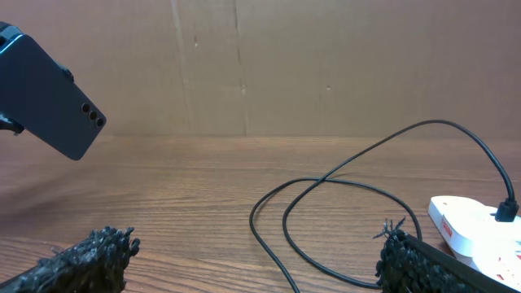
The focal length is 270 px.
How much does the wrist need to advance for the fingertips to be even with the white adapter at (483,239), in cm? -> 12.5 cm
Horizontal alignment with the white adapter at (483,239) requires moving which way, left or right? -> right
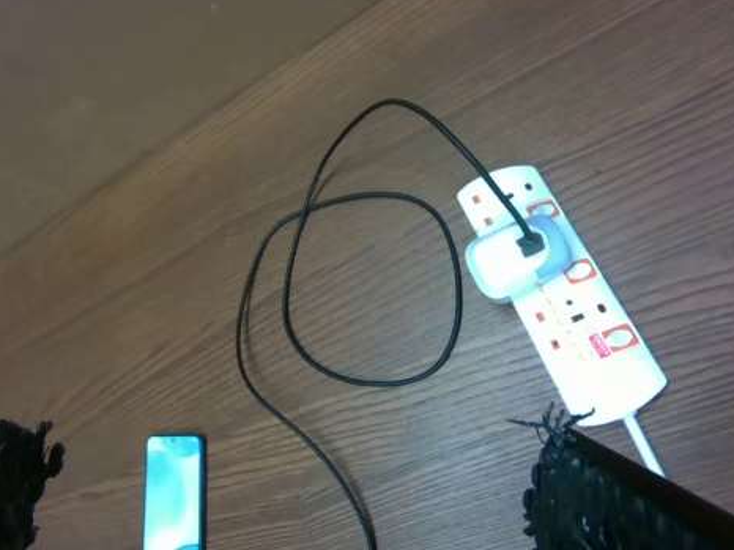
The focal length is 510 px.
How much does the wrist need to advance for the fingertips to be even with the white plug block at (594,353), in cm? -> 23.1 cm
Horizontal alignment with the white plug block at (594,353) requires moving which way, left or right? -> right
